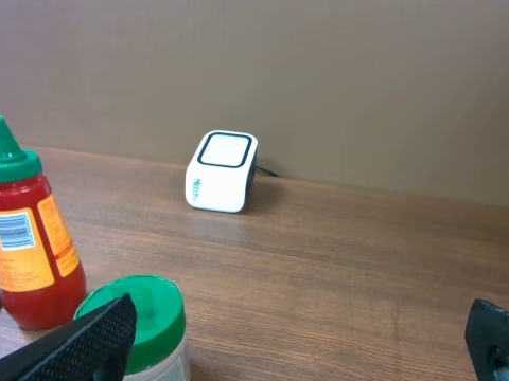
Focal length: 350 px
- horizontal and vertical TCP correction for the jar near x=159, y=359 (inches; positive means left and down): (+3.3, +4.2)
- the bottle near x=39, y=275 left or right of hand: left
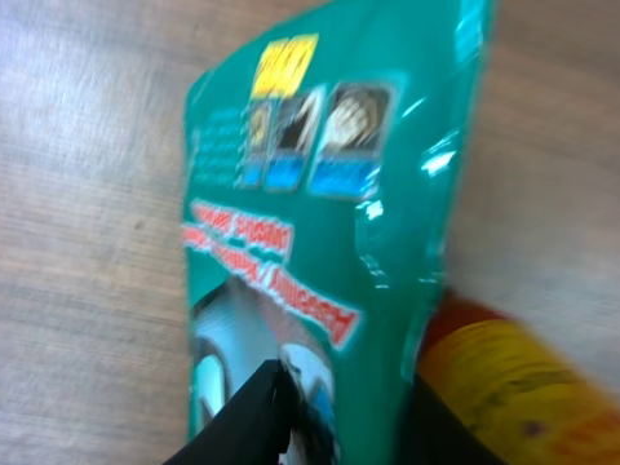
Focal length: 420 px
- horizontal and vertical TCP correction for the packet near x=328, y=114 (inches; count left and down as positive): (+0.1, -2.2)
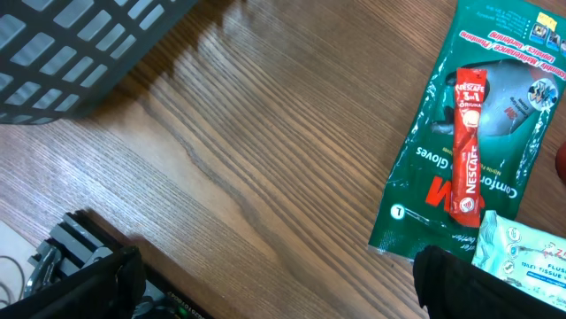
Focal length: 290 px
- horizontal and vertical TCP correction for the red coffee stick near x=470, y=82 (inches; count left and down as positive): (-7.3, -0.6)
